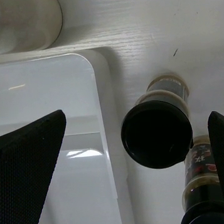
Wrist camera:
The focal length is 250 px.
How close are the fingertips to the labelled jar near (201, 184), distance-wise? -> 3 in
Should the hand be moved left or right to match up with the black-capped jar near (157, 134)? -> right
